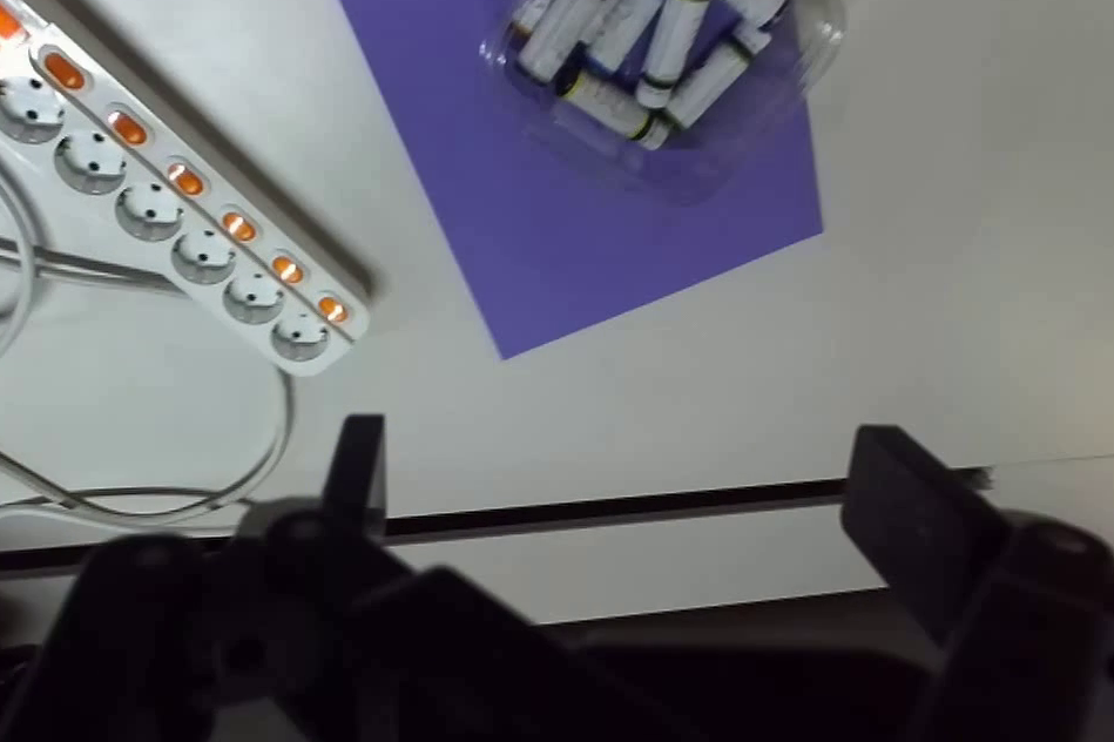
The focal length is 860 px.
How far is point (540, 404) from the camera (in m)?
0.706
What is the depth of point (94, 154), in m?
0.507
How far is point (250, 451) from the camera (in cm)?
68.0
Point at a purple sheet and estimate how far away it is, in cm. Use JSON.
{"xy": [578, 247], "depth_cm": 62.1}
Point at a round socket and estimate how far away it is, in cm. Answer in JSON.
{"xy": [87, 153], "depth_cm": 50.7}
